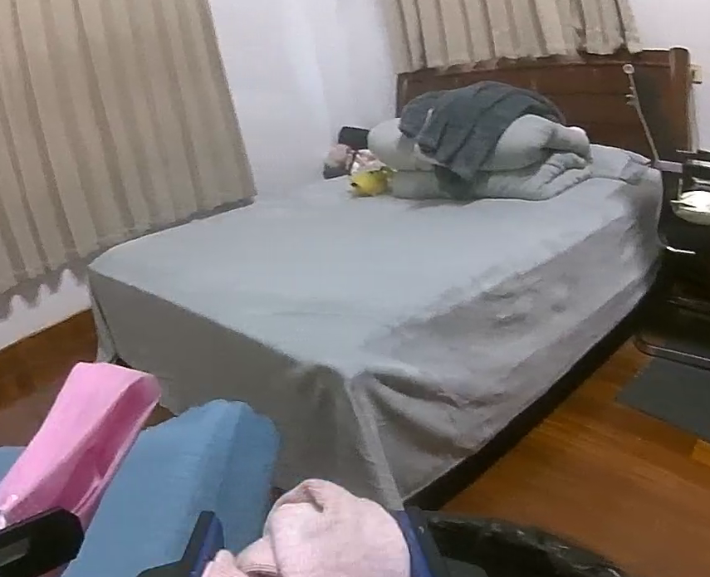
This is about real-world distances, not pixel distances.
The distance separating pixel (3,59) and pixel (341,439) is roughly 2.5 metres.
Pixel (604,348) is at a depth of 1.5 metres.
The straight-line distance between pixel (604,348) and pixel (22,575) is 1.7 metres.
